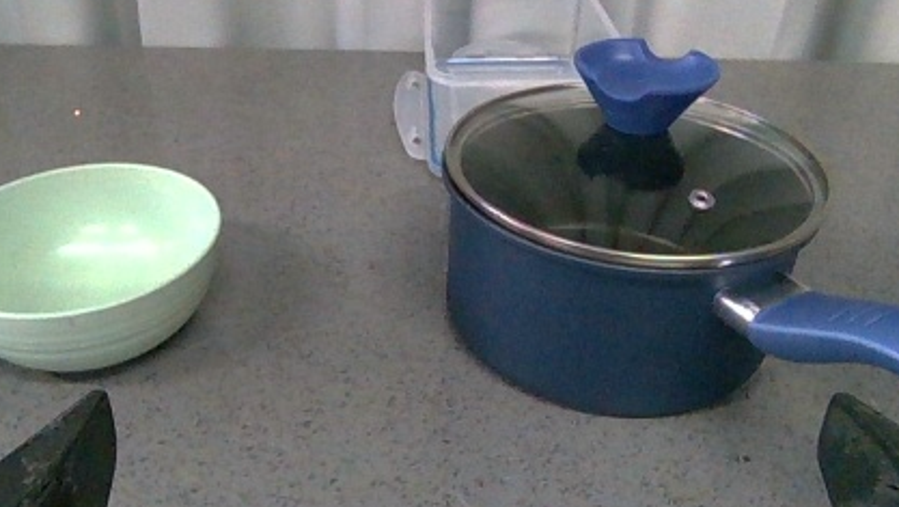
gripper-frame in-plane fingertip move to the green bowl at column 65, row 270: 17.4 cm left; 17.6 cm down.
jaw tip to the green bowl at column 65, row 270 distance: 38.7 cm.
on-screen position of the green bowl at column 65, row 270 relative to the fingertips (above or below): Above.
